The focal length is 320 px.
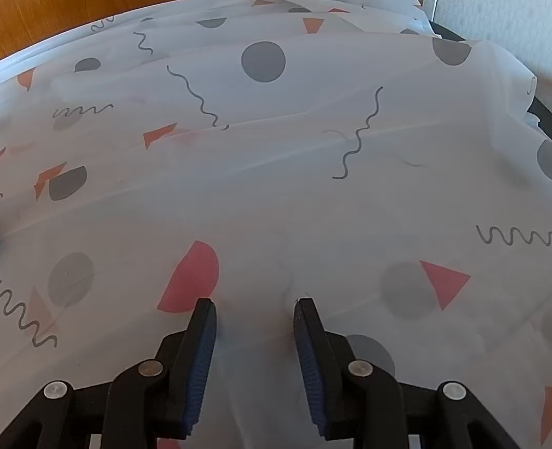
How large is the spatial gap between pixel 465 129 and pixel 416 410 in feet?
0.650

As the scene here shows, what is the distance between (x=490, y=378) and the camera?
10.5cm

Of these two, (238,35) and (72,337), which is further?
(238,35)

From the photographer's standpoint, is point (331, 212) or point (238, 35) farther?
point (238, 35)

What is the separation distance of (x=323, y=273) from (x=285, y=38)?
0.524 ft

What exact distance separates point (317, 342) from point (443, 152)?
15.9cm

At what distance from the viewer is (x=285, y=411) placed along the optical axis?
0.103 metres

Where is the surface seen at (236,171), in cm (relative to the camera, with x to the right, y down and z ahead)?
(-2.2, -2.9, 17.3)

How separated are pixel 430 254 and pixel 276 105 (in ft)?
0.445

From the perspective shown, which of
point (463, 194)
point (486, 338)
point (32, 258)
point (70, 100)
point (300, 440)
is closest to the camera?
point (300, 440)

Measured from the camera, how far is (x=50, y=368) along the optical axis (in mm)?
105

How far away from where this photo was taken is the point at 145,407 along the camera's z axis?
61 millimetres

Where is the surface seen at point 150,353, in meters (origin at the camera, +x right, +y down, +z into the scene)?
(-0.050, 0.052, 0.114)

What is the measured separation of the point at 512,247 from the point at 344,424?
0.483 feet

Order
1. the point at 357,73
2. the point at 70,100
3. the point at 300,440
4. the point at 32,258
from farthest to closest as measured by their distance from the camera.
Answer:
1. the point at 70,100
2. the point at 357,73
3. the point at 32,258
4. the point at 300,440

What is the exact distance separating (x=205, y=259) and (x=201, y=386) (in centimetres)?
6.9

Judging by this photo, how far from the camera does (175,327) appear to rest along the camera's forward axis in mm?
122

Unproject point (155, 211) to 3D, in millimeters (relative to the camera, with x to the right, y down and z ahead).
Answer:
(-62, -7, 158)

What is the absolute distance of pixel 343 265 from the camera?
0.141 m

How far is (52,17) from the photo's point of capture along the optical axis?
281 millimetres

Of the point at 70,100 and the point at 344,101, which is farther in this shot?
the point at 70,100

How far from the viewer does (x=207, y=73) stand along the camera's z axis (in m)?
0.209

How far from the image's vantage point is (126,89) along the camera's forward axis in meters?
0.232
